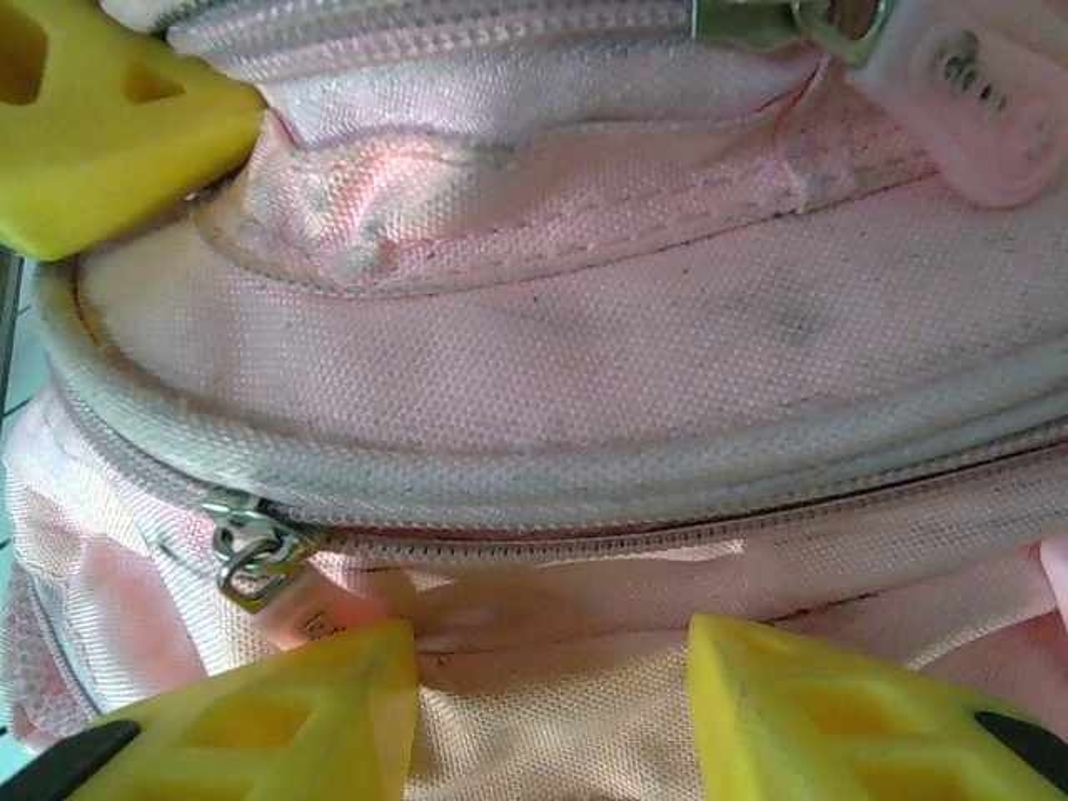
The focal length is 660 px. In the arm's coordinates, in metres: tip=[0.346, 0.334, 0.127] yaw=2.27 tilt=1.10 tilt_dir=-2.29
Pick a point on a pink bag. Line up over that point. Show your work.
Pink bag: at (588, 326)
Going straight down, the gripper lands at: (548, 650)
Error right in the image ≈ 0.017 m
Error up in the image ≈ 0.021 m
Image right, in the arm's axes = (cos(yaw), sin(yaw)) = (cos(2.27), sin(2.27)) = (-0.644, 0.765)
Image up, in the arm's axes = (-sin(yaw), cos(yaw)) = (-0.765, -0.644)
Move = error right · image right + error up · image up = 0.017 · (-0.644, 0.765) + 0.021 · (-0.765, -0.644) = (-0.027, -0.001) m
Goal = tip + move = (0.346, 0.334) + (-0.027, -0.001) = (0.319, 0.333) m
Length of the move = √((-0.027)² + (-0.001)²) = 0.027 m
Lined up before the move (within 0.02 m)? 0.027 ≥ 0.02, so no
